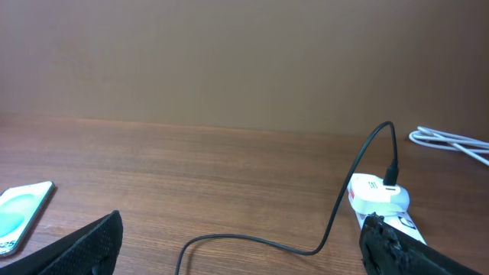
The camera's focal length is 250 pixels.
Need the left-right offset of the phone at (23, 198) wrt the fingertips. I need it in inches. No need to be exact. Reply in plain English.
Should be 13 inches left.
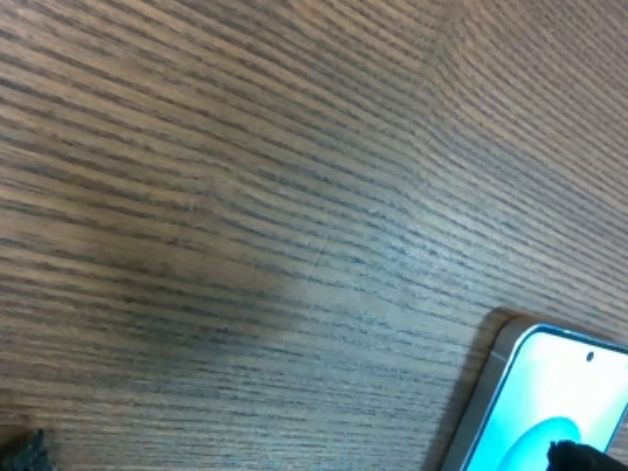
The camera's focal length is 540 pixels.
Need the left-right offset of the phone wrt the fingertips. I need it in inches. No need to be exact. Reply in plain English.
Should be 3 inches right.
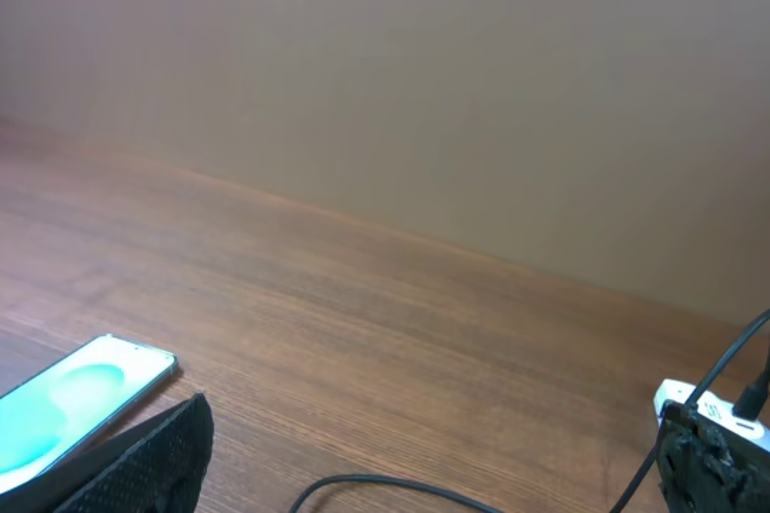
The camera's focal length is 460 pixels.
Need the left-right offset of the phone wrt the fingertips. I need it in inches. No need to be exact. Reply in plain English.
Should be 9 inches left.
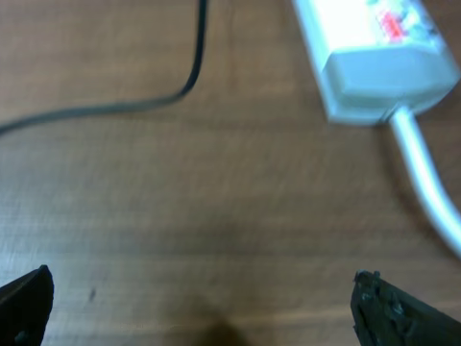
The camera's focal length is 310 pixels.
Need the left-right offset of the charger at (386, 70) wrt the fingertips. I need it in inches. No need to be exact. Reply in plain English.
Should be 4 inches right.
